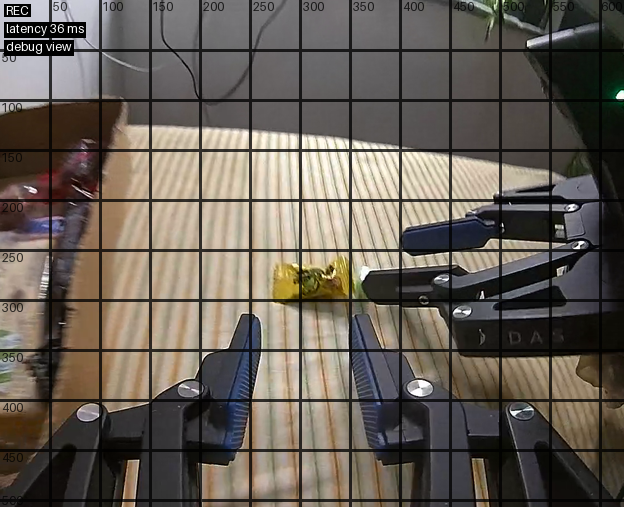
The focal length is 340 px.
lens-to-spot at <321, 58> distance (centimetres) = 55
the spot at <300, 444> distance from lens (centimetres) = 14
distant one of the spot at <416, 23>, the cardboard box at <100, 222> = spot at <416, 23>
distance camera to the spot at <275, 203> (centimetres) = 25
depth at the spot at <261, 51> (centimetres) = 53
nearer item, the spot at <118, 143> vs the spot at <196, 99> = spot at <118, 143>
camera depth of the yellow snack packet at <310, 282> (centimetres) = 20
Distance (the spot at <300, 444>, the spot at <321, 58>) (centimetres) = 61
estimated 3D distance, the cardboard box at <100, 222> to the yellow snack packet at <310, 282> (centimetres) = 12
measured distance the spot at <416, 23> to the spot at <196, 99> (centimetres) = 44
